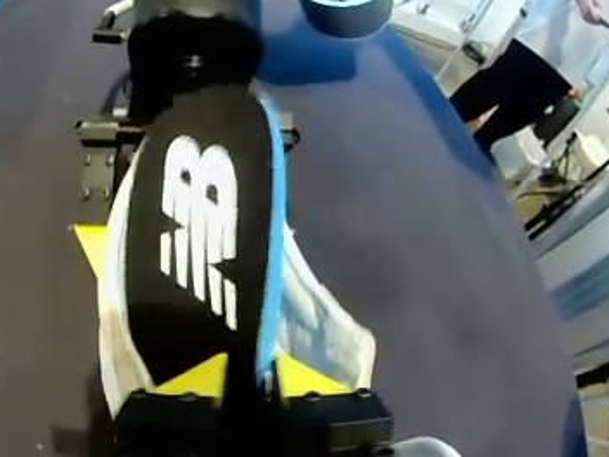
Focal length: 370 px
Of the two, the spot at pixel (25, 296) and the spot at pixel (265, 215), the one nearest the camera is the spot at pixel (265, 215).
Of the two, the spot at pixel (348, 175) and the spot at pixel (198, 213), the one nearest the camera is the spot at pixel (198, 213).
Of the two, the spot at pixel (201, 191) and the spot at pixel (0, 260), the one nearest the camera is the spot at pixel (201, 191).
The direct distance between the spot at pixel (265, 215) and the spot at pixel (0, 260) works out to 0.191 metres.
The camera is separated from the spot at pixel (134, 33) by 0.138 metres.
